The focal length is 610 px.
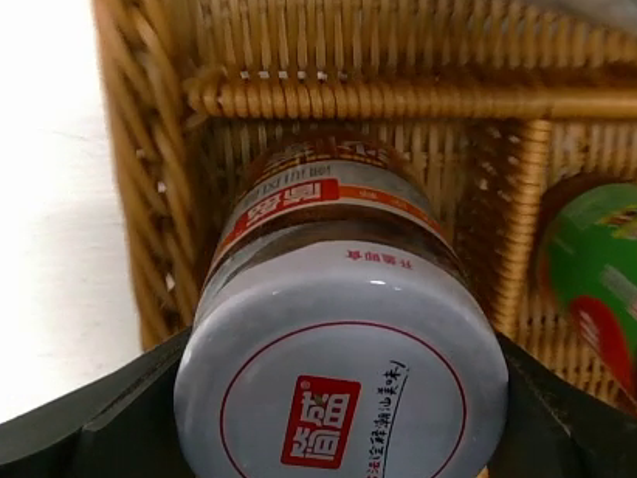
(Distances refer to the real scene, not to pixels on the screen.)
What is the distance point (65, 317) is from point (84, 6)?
10.8 cm

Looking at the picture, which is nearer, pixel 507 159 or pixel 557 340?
pixel 507 159

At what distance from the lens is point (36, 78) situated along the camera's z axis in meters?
0.197

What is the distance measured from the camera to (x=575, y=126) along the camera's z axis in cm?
21.2

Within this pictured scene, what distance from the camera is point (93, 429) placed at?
87 mm

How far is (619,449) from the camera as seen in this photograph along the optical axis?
7.1 cm

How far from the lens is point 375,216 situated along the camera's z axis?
121 mm

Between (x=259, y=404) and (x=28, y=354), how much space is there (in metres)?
0.162

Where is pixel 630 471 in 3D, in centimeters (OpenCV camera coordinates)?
(3.3, 2.4, 6.0)

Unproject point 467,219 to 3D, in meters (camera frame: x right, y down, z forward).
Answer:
(0.053, -0.007, 0.215)

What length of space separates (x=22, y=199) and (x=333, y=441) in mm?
151

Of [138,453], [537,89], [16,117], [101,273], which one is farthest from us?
[101,273]

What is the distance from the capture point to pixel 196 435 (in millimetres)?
111

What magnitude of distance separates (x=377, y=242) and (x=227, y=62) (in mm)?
107

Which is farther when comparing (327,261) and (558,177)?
(558,177)

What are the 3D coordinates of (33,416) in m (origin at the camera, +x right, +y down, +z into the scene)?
(-0.043, 0.027, 0.093)

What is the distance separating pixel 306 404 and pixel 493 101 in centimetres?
8.9

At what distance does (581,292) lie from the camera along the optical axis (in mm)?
180

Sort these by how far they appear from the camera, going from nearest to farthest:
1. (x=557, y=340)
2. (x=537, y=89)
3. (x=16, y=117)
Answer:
(x=537, y=89) < (x=16, y=117) < (x=557, y=340)

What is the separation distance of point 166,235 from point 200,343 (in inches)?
2.39

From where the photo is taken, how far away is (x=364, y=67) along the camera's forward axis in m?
0.198

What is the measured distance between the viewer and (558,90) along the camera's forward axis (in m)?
0.152

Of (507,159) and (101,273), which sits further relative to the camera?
(101,273)
